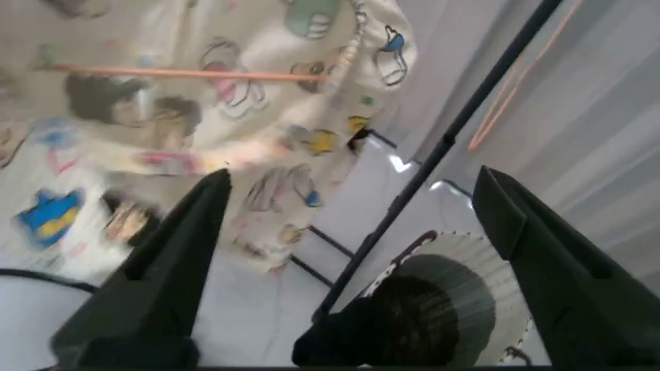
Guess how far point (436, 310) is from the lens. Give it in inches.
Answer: 44 inches.
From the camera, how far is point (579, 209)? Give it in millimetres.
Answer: 1249 millimetres.
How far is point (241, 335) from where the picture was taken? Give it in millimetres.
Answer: 1033 millimetres.
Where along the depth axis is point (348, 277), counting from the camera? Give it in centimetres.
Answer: 117 centimetres.
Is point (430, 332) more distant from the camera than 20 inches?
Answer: Yes.
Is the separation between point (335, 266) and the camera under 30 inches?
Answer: No.
